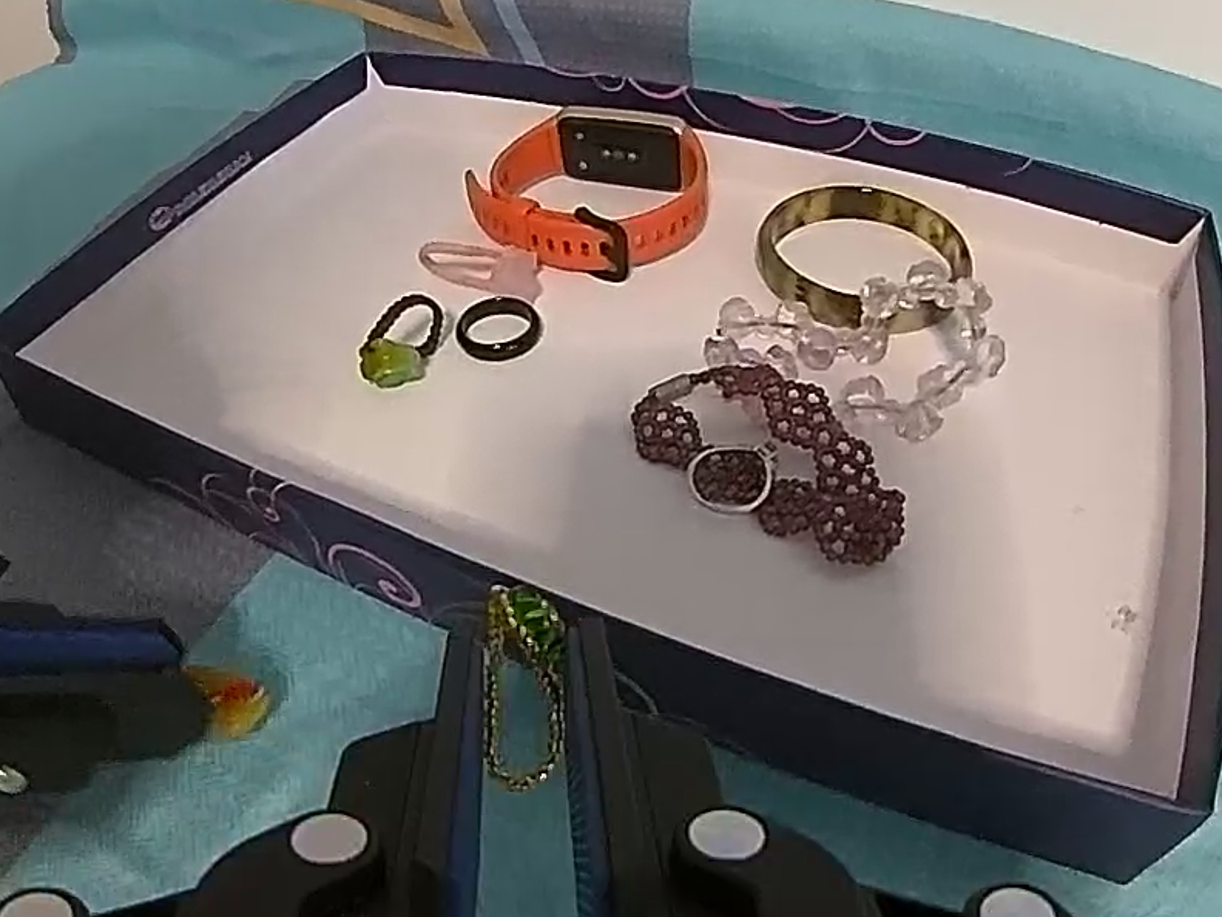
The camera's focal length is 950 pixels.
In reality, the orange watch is 7.1 centimeters wide.
